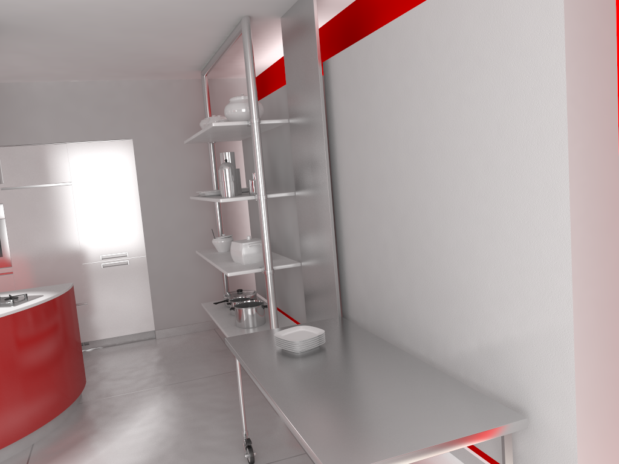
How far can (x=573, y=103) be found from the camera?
156 cm

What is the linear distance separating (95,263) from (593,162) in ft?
15.4

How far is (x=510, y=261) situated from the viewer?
1854 mm

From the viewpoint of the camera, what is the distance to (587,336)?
5.41ft

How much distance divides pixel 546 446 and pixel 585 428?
17 cm

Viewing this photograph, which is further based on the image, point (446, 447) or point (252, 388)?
point (252, 388)

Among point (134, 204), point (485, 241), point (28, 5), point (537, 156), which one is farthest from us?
point (134, 204)

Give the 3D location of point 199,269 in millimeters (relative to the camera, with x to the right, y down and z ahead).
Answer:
(-1147, 395, 5604)

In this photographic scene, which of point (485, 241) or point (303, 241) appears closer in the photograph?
point (485, 241)

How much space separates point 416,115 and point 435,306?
2.72 ft

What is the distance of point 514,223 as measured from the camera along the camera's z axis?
1.82 meters

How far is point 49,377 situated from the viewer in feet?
11.5

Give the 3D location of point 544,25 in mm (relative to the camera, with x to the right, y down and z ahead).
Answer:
(701, -614, 1596)

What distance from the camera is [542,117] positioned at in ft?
5.40

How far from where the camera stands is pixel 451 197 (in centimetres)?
214

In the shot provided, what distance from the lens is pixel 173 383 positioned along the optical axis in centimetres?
423

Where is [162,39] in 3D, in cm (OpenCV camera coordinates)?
(-106, -139, 387)

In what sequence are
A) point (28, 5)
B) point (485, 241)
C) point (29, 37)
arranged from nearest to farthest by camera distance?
point (485, 241)
point (28, 5)
point (29, 37)

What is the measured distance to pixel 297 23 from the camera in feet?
10.8

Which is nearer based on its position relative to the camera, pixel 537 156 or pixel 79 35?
pixel 537 156

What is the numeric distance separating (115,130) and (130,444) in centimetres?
310

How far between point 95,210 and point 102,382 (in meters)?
1.70

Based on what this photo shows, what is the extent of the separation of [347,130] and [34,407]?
2.59 m
